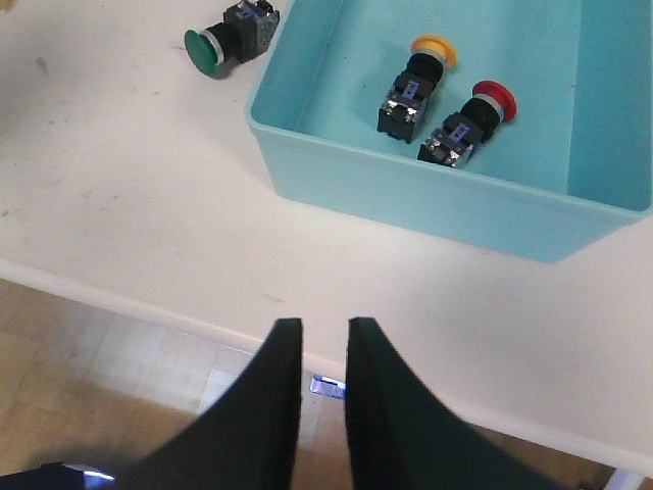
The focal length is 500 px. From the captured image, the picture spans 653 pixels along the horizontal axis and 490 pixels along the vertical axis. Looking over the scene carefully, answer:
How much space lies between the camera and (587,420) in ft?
1.084

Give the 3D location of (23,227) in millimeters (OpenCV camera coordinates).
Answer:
(-221, -4, 374)

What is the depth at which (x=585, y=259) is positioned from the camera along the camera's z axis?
1.228ft

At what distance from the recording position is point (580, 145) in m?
0.389

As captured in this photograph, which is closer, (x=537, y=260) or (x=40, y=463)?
(x=537, y=260)

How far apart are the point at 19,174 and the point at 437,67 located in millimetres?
335

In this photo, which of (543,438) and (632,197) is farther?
(543,438)

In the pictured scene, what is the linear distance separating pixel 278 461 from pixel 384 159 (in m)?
0.239

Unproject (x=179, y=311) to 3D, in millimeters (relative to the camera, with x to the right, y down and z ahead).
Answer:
(-101, 55, 352)

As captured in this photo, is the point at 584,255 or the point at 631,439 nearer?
the point at 631,439

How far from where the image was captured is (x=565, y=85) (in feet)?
1.413

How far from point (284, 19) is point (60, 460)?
3.097 ft

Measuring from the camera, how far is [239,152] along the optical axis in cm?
40.5

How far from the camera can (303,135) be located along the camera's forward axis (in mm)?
292

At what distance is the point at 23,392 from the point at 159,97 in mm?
828

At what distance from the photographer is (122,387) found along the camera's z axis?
98.8 cm

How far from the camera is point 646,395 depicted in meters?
0.337

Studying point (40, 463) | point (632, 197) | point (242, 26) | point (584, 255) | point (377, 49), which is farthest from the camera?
point (40, 463)

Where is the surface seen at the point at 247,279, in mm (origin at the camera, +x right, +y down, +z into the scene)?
(-55, 33, 363)

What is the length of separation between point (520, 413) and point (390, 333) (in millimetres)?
97

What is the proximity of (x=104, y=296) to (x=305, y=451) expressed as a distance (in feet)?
2.481

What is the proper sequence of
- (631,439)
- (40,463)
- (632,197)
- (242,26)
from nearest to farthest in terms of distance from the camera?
(632,197)
(631,439)
(242,26)
(40,463)

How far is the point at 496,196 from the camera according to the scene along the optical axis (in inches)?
11.56
